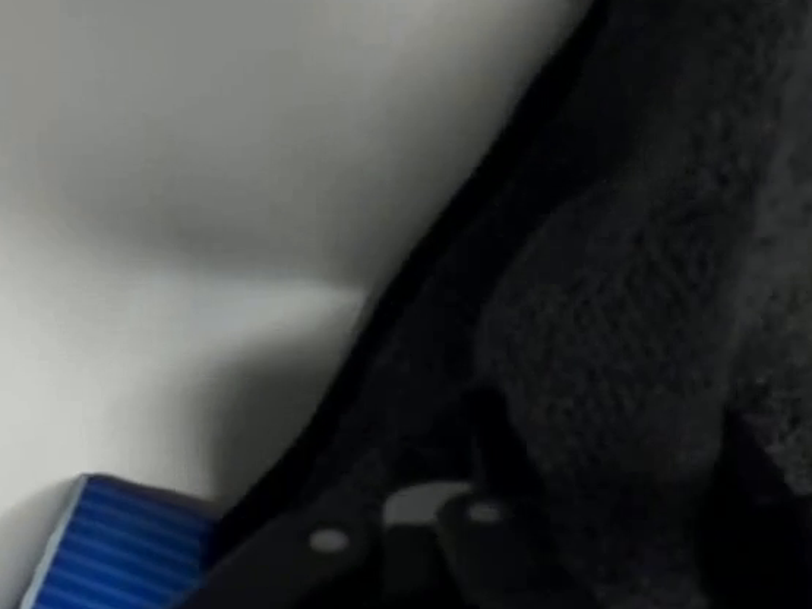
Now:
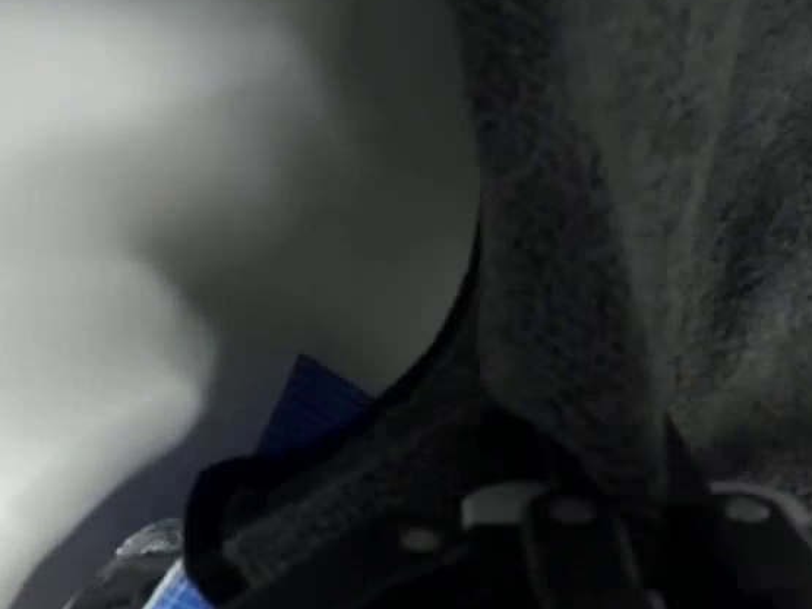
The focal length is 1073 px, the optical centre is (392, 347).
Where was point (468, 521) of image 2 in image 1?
on the gripper
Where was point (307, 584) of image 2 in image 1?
on the gripper
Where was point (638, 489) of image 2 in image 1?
on the gripper
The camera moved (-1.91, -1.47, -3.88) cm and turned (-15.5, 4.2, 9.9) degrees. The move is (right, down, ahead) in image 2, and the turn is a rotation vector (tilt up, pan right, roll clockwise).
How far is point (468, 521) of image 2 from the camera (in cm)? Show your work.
Same point in image 1: it moves with the camera, so can't triangulate
Depth ≈ 13.5 cm
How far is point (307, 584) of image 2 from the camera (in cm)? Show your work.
Same point in image 1: it moves with the camera, so can't triangulate
Depth ≈ 11.2 cm
